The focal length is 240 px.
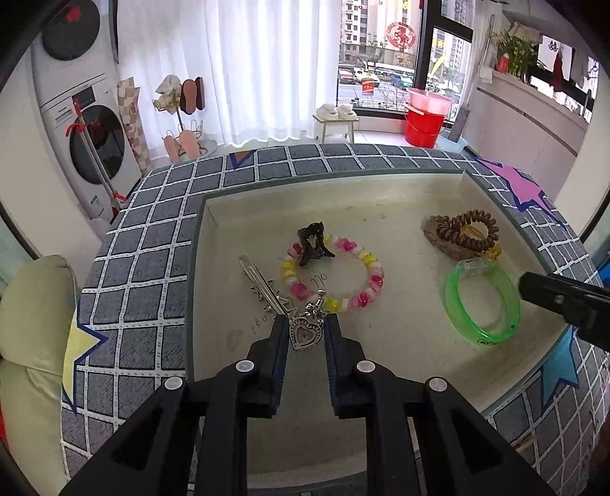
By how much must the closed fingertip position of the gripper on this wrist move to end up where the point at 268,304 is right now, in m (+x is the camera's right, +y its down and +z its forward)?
(-0.025, -0.006, 0.023)

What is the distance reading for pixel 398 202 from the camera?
222mm

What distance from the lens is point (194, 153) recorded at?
1.381m

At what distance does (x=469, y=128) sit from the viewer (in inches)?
55.98

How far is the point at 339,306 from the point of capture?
0.147 m

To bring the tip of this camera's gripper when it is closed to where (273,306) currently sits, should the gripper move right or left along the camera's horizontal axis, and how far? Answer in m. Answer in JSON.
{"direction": "left", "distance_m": 0.022}

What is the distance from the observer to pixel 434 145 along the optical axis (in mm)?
1573

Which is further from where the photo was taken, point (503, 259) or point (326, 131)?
point (326, 131)

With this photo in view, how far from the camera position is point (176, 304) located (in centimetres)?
15.8

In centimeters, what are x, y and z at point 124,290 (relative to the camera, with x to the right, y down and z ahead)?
(-16.4, 2.6, 16.3)

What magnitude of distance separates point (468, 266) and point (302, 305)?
0.133 meters

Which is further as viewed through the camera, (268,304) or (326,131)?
(326,131)

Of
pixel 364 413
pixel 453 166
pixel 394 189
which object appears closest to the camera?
pixel 364 413

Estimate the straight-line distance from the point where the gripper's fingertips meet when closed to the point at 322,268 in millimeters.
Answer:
51

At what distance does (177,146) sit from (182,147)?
0.131 ft

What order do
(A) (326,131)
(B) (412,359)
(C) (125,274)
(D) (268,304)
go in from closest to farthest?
(B) (412,359) < (D) (268,304) < (C) (125,274) < (A) (326,131)

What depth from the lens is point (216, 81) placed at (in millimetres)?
1152

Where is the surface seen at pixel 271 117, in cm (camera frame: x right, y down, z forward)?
(-26.1, -103.2, 145.2)

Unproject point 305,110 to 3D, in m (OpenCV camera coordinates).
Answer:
(-0.014, -1.078, 1.434)

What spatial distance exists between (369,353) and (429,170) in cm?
19.8

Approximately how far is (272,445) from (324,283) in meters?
0.110

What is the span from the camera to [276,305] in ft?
0.496

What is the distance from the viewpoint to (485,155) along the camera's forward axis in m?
1.339

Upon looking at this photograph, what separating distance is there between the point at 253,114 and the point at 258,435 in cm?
176.9

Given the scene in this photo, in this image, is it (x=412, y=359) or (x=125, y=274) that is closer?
(x=412, y=359)

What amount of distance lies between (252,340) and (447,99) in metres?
2.028

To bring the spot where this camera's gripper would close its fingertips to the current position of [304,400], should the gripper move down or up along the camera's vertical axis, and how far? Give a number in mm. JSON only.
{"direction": "down", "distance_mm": 44}
